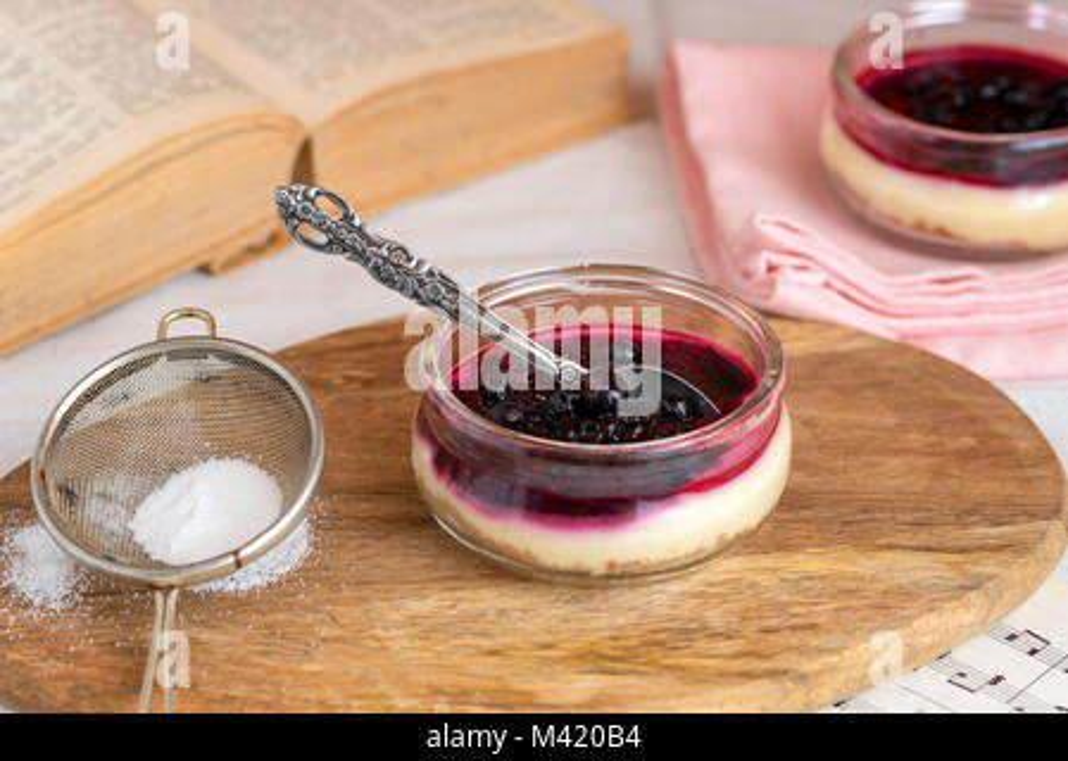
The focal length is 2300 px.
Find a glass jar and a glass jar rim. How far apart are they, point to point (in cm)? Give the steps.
Glass jar: at (607, 479), depth ≈ 53.8 cm
Glass jar rim: at (636, 277), depth ≈ 61.0 cm
Difference across the image ≈ 5.1 cm
Depth difference = 61.0 - 53.8 = 7.2 cm
Distance = √(difference across the image² + depth difference²) = √(5.1² + 7.2²) = 8.8 cm
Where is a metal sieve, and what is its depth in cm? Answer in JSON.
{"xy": [165, 441], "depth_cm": 59.5}
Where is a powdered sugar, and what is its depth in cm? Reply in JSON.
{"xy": [205, 512], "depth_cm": 56.6}
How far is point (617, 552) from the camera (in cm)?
54.7
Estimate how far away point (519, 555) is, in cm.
55.4
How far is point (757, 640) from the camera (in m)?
0.545
